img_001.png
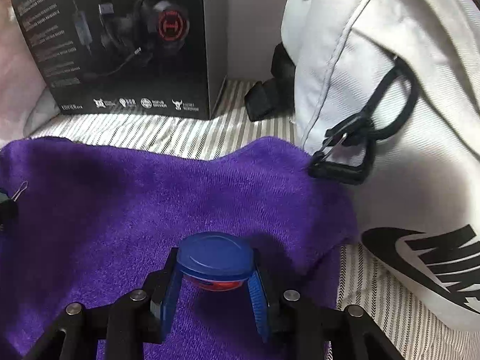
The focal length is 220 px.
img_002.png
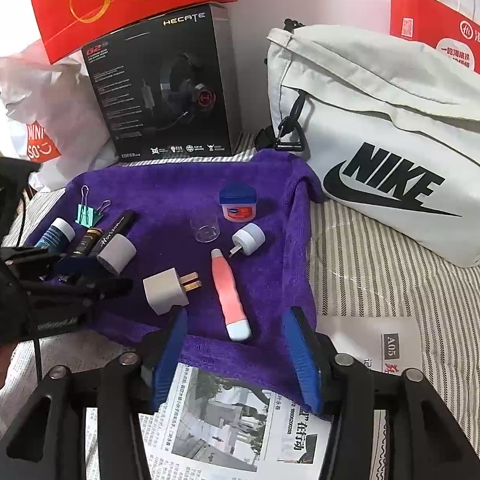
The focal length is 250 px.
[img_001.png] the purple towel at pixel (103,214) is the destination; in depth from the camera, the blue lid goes farther
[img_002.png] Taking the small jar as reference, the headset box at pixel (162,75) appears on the left side in the photo.
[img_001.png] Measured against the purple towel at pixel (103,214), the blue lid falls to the right in the image.
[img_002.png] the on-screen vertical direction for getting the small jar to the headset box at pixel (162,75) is up
